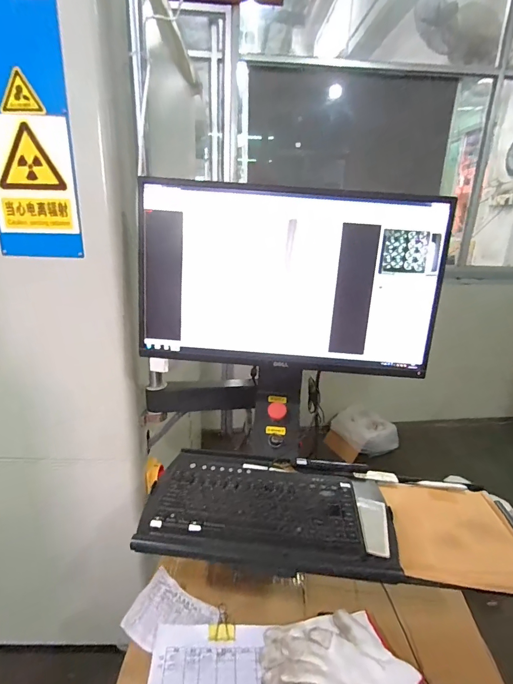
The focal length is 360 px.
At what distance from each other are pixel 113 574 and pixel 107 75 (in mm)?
1201

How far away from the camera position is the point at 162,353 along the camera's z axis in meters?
0.71

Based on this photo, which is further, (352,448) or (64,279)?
(352,448)

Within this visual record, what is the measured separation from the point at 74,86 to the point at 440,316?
8.551 ft

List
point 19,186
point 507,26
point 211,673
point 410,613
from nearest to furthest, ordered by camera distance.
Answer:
point 211,673 → point 410,613 → point 19,186 → point 507,26

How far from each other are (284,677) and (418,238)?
0.70 m

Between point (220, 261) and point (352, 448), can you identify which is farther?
point (352, 448)

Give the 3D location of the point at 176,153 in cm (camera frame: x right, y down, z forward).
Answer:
(-31.5, -74.3, 144.2)

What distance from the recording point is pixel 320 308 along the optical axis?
68.3cm

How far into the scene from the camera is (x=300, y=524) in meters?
0.53

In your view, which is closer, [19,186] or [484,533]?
[484,533]

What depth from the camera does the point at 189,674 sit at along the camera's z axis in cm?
53.1

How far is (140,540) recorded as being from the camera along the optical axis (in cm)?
51.5

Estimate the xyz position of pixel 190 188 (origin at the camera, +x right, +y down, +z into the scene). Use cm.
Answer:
(-11.4, -26.5, 62.9)

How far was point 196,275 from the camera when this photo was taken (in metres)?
0.68

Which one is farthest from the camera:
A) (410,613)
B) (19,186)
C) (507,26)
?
(507,26)

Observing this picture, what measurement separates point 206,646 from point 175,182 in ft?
2.46

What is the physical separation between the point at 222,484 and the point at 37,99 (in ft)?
2.36

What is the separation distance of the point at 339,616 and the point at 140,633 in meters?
0.32

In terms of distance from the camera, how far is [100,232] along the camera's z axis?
2.284 feet

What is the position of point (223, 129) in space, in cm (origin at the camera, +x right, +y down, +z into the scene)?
(-15.0, -97.7, 168.0)

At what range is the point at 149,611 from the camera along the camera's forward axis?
23.29 inches

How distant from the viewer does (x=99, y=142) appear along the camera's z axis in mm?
653
